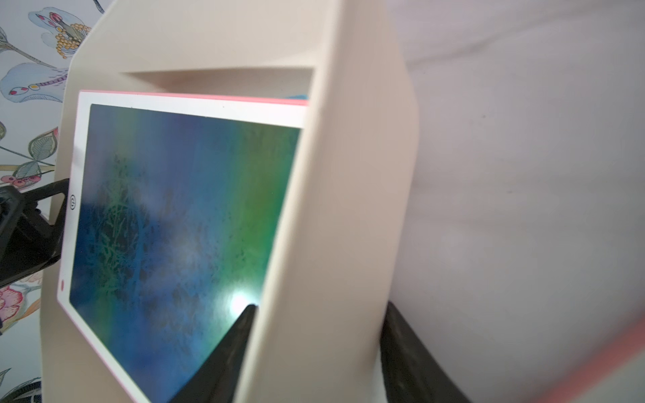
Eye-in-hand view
Checking: how far is pixel x=207, y=118 from my camera right now in cm? Use a full sentence. Pixel x=207, y=118 has a depth from the camera of 12 cm.
Checking: how far is pixel x=451, y=172 from my camera right now in cm? Use a full sentence. Pixel x=451, y=172 has a depth from the camera of 9 cm.
Checking: how far is pixel x=541, y=247 from my camera right now in cm? Use a full sentence. Pixel x=541, y=247 has a depth from the camera of 7 cm.
Checking: how far is pixel x=499, y=166 from my camera right now in cm? Use a full sentence. Pixel x=499, y=166 has a depth from the camera of 8 cm.
Checking: how far is pixel x=412, y=246 from my camera right now in cm? Use a full sentence. Pixel x=412, y=246 has a depth from the camera of 10 cm.
